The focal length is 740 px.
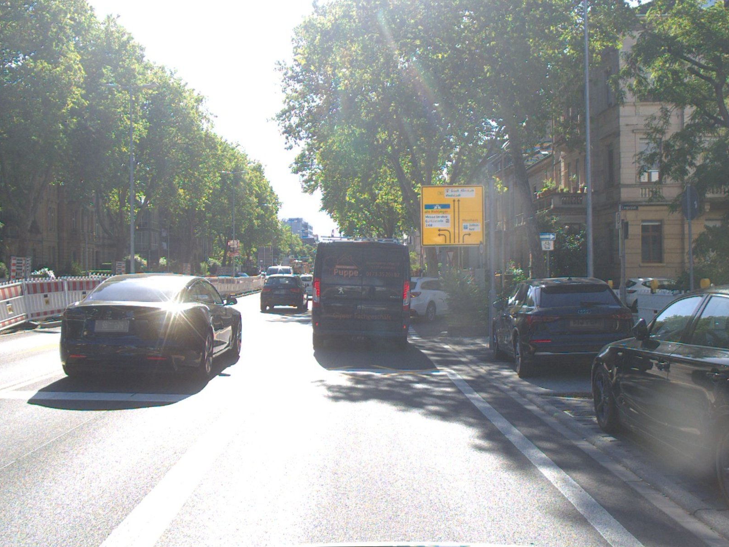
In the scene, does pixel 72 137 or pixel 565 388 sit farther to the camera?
pixel 72 137

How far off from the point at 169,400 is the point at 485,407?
3.72 metres

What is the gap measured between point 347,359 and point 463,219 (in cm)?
2675

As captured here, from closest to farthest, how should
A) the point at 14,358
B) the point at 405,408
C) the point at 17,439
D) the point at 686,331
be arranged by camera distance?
the point at 686,331, the point at 17,439, the point at 405,408, the point at 14,358

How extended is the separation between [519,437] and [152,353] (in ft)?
15.3

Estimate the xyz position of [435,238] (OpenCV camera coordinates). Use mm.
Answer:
(3776, -1770, 39248)

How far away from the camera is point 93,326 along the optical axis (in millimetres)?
9192

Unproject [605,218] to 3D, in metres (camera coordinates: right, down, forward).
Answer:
(12.73, -2.77, 38.68)

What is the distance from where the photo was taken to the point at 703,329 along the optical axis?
5323mm

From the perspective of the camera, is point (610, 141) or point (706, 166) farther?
point (610, 141)

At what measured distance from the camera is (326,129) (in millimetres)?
41797

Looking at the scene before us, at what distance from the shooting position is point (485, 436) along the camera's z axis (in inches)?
277

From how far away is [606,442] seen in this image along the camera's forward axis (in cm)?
655

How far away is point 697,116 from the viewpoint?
23040mm

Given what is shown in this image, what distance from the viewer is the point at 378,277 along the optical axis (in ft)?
48.1

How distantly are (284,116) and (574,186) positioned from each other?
17431 millimetres

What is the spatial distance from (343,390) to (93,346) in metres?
3.19

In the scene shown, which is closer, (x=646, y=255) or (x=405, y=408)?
(x=405, y=408)

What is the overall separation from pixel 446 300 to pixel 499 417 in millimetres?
13355

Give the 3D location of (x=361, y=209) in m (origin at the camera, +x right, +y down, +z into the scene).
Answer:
(-0.28, -6.39, 77.12)

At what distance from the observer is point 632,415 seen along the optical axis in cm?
653

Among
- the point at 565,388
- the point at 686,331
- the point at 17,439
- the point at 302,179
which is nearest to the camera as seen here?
the point at 686,331

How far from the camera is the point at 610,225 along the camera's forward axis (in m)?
38.7
